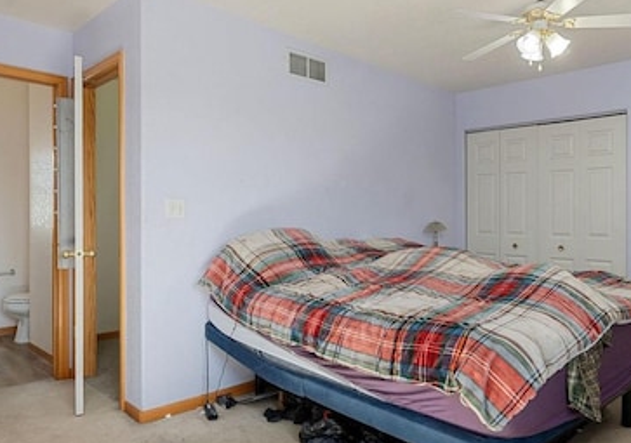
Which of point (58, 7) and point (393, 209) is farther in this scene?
point (393, 209)

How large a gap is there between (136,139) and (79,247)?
0.72 m

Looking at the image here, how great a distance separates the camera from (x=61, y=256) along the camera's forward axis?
11.4 ft

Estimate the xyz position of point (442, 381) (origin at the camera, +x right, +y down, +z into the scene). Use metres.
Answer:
(0.45, 0.57, 1.73)

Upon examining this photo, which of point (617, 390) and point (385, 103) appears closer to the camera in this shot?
point (617, 390)

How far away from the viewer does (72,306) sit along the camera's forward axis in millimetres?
3784

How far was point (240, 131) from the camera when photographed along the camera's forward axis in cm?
342

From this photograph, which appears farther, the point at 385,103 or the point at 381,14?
the point at 385,103

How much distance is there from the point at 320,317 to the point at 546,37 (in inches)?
70.0

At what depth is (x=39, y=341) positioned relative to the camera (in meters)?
4.50

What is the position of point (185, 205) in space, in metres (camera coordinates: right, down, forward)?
(-0.76, -0.09, 3.17)

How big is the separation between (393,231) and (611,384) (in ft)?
8.27

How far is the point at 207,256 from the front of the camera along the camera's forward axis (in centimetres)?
325

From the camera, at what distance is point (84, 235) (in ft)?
11.8

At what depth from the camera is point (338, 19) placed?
11.0ft

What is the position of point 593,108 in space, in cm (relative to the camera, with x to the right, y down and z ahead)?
(234, -95, 399)

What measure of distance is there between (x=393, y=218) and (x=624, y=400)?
2.41m

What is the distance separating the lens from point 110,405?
10.5 ft

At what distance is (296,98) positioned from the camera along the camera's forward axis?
374 cm

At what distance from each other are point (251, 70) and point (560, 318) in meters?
2.52

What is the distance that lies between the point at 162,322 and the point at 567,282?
2224 millimetres

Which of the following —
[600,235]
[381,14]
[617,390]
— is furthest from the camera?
[600,235]

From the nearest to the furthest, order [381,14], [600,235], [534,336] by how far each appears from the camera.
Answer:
[534,336] → [381,14] → [600,235]
